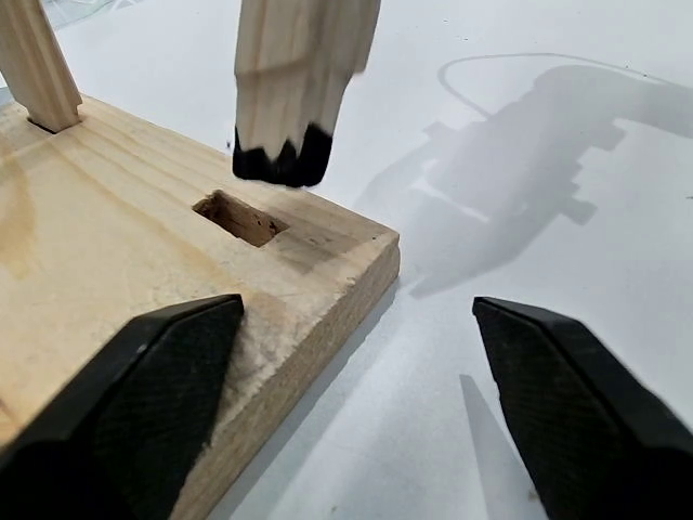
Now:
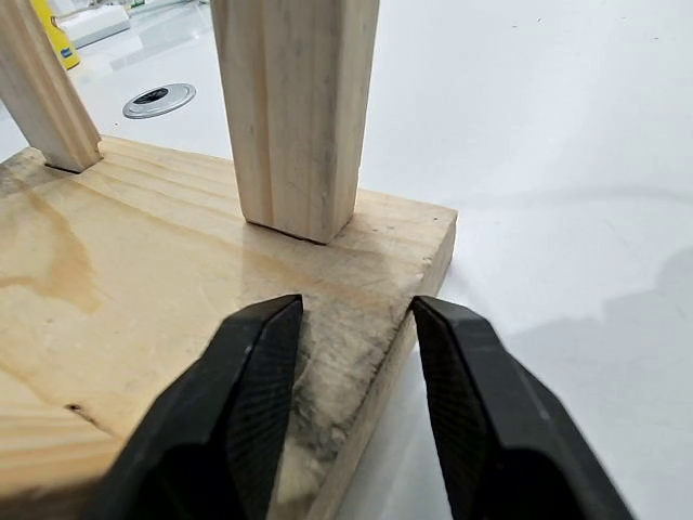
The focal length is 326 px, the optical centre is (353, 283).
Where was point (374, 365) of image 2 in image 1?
moved
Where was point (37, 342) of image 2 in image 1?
out of view
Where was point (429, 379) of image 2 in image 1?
on the gripper
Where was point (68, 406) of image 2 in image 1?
out of view
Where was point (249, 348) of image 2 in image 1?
on the gripper
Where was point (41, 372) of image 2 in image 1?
out of view
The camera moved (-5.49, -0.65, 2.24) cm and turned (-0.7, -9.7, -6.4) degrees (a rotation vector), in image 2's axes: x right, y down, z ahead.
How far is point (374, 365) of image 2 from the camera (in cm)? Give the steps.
Same point in image 1: it moved, so can't triangulate
Depth by eye ≈ 8.8 cm
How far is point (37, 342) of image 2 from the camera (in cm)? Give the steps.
Same point in image 1: out of view, so can't triangulate
Depth by eye ≈ 10.3 cm
